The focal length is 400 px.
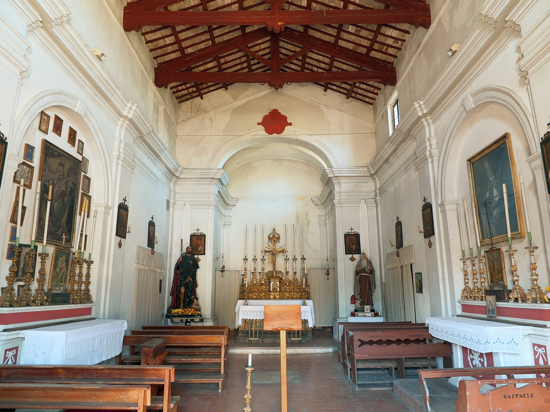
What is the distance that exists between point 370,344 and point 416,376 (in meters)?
0.91

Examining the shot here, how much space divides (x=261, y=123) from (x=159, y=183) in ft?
12.9

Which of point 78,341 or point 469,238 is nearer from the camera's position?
point 78,341

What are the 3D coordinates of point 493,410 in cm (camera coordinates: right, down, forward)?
(171, 160, 309)

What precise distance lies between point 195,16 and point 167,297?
7.55 metres

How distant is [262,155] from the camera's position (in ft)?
50.6

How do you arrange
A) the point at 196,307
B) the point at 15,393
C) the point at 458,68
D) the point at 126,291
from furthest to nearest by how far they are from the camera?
the point at 196,307 > the point at 126,291 > the point at 458,68 > the point at 15,393

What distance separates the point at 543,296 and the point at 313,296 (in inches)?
399

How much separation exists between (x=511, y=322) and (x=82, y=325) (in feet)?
19.1

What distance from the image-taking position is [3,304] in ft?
15.3

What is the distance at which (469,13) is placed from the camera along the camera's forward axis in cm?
634

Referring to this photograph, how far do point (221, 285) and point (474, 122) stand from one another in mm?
10135

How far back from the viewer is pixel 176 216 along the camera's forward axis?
12328mm

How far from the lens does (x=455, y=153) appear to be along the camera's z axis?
734cm

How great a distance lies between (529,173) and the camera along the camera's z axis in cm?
520

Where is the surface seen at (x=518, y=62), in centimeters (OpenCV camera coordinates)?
(317, -186, 515)

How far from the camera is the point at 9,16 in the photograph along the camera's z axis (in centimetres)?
466

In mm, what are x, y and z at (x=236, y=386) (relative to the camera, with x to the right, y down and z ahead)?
(-651, 3083, 6762)

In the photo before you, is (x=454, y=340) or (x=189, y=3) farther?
(x=189, y=3)

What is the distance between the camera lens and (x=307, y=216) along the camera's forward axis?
15.6 m

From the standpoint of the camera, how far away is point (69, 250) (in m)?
6.38

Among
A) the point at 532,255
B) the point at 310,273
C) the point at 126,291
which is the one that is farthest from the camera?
the point at 310,273

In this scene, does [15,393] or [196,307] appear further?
[196,307]
